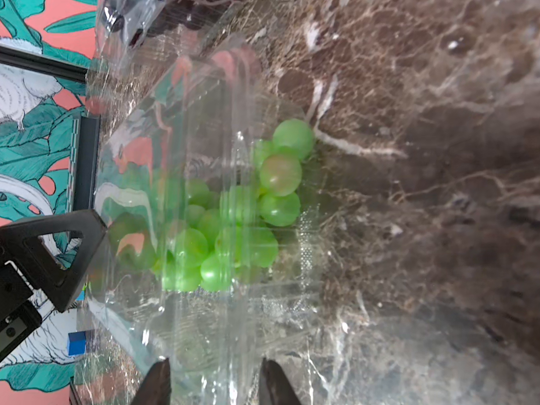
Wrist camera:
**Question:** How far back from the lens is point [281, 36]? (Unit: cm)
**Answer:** I'd say 18.2 cm.

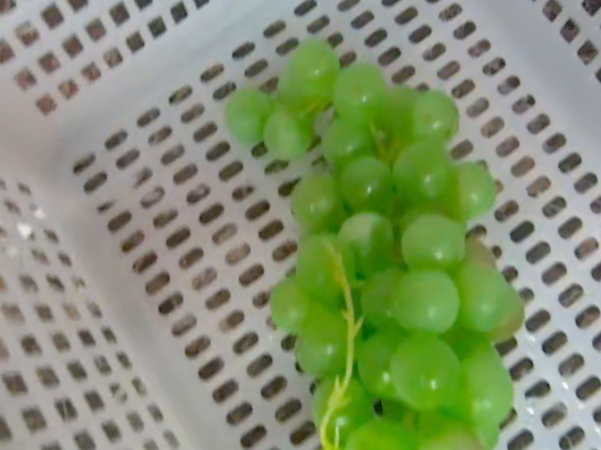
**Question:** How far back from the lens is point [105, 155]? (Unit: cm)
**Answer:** I'd say 24.5 cm.

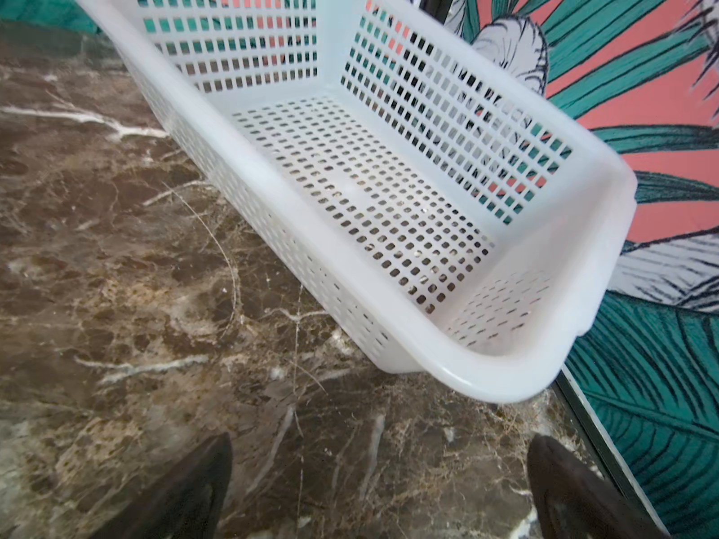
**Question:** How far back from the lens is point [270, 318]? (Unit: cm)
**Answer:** I'd say 19.8 cm.

